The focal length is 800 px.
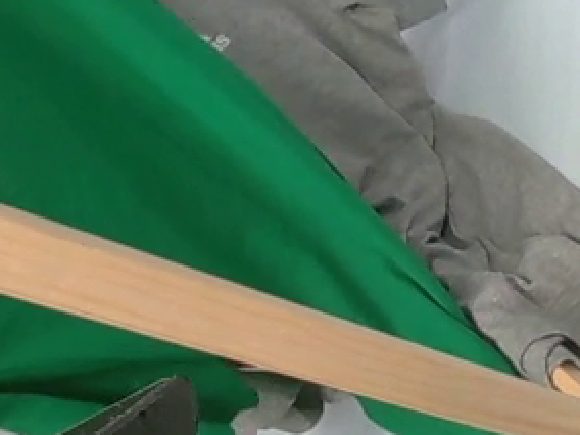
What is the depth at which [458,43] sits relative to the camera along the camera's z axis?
779 millimetres

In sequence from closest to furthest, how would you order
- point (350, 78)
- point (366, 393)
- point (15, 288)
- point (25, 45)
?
1. point (15, 288)
2. point (366, 393)
3. point (25, 45)
4. point (350, 78)

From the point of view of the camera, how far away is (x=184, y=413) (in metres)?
0.149

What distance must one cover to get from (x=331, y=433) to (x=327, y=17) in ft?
1.243

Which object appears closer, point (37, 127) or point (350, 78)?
point (37, 127)

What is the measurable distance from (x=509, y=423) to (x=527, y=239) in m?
0.256

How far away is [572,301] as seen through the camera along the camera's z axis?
0.490 metres

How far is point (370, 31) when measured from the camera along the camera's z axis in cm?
72.7

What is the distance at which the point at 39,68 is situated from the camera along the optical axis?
1.584 ft

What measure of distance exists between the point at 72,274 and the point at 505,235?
411mm

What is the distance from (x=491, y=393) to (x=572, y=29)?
0.401 meters

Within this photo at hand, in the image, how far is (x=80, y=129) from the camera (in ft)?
1.624

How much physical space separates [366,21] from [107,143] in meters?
0.313

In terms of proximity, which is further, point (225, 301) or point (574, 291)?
point (574, 291)

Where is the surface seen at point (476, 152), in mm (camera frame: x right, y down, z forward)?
(159, -56, 675)

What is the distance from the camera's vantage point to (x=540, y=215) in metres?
0.570

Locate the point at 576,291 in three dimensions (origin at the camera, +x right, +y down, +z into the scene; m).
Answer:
(0.184, 0.046, 0.492)

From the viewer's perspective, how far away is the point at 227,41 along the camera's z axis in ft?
2.242

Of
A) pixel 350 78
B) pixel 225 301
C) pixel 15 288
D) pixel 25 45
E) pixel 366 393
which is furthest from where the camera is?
pixel 350 78

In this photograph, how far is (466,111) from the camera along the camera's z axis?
721mm

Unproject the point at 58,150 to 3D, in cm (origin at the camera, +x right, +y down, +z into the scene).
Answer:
(-13.0, -3.7, 49.2)

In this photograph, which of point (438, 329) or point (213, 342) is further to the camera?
point (438, 329)

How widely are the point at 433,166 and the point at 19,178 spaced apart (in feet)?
1.193
